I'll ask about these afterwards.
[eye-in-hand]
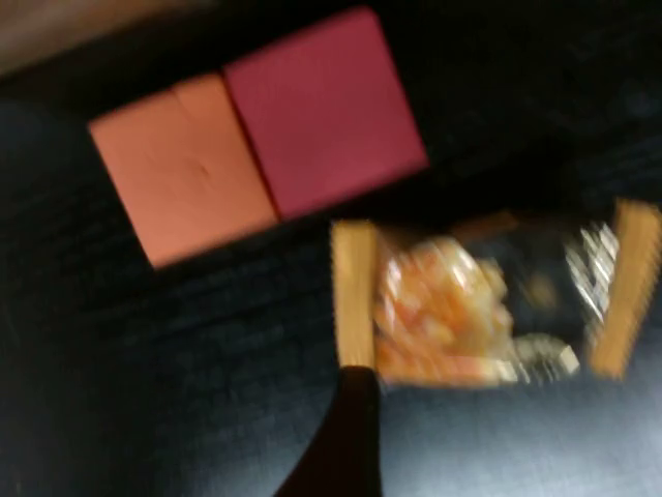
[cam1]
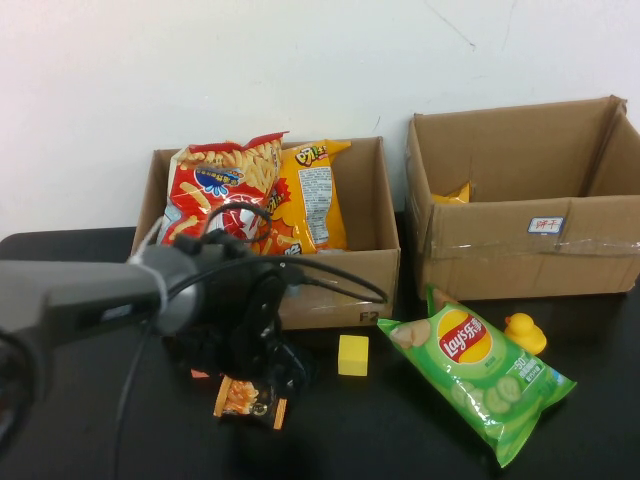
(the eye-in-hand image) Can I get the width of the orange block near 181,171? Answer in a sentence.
From the image, the width of the orange block near 181,171 is estimated at 3.5 cm.
